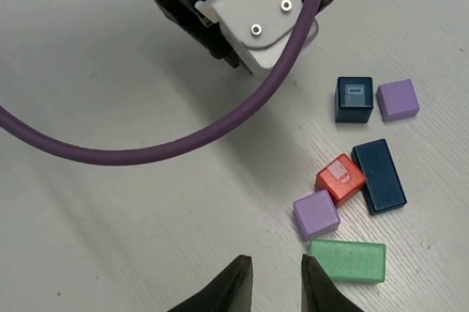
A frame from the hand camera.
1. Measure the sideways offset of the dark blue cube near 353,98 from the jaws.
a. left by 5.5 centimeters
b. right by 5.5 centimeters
b.
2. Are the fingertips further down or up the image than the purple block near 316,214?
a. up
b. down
b.
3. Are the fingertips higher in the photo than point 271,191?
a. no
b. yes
a.
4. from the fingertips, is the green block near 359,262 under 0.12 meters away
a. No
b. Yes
a.
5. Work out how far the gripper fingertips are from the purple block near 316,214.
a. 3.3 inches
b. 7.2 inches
b.
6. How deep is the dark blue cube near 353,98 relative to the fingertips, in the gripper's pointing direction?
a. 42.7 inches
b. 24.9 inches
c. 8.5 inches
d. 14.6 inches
c.
